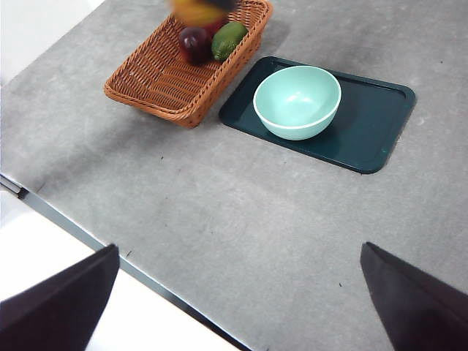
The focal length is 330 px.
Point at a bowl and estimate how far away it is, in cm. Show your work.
Location: (297, 100)
Edges: (263, 123), (336, 78)
Apparent span = sqrt((336 - 263)^2 + (123 - 78)^2) = 86 px
Physical span ≈ 12.1 cm
Distance = focal length * physical span / apparent span = 330 * 12.1 / 86 = 46.4 cm
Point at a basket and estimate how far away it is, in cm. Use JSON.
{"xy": [172, 84], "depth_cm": 60.1}
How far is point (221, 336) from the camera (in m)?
0.370
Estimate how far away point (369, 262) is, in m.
0.114
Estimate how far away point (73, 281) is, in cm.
9.5
